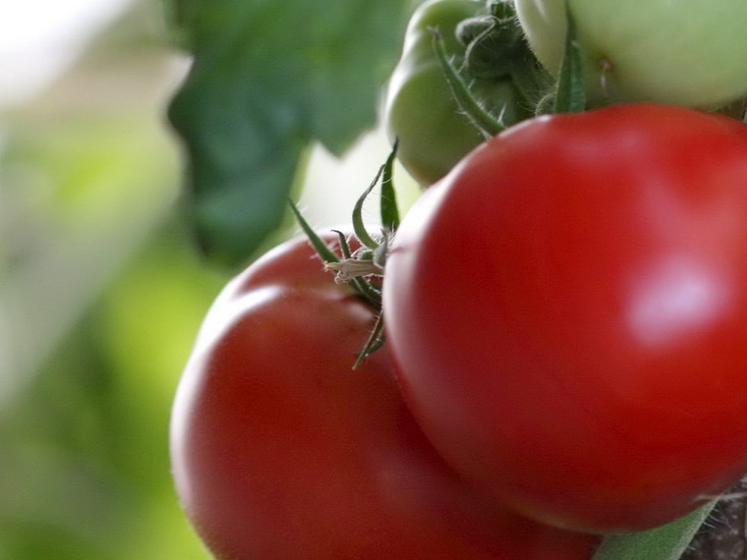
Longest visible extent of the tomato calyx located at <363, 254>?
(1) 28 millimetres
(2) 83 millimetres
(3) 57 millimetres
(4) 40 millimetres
4
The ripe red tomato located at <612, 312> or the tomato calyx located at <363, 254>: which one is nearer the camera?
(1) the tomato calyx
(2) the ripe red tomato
2
